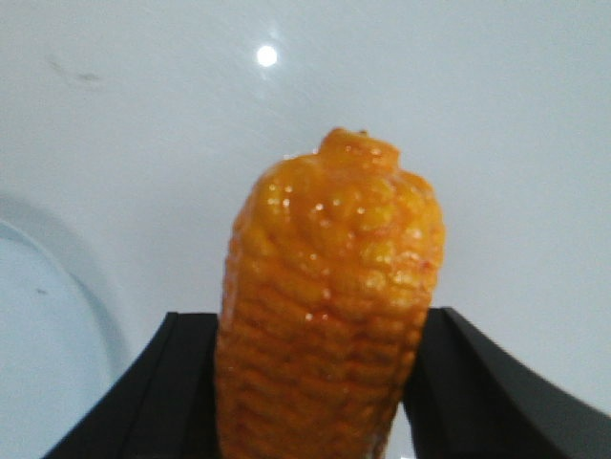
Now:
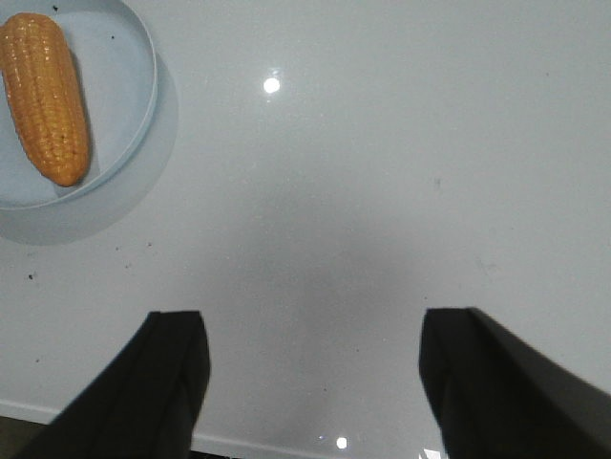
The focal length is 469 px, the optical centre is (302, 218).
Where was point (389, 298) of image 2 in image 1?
out of view
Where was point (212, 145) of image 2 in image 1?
out of view
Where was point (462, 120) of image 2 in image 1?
out of view
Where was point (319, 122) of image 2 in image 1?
out of view
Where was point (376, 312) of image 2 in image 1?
out of view
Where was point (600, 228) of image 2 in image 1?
out of view
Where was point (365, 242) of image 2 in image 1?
out of view
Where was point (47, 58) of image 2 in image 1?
out of view
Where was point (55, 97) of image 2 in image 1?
out of view
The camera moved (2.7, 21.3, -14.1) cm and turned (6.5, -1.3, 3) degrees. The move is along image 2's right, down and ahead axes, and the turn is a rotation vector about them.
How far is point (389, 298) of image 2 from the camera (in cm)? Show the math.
Match in image 1: out of view, so can't triangulate
Estimated depth ~ 30.2 cm
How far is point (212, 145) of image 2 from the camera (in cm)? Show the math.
Match in image 1: out of view, so can't triangulate
Estimated depth ~ 34.5 cm
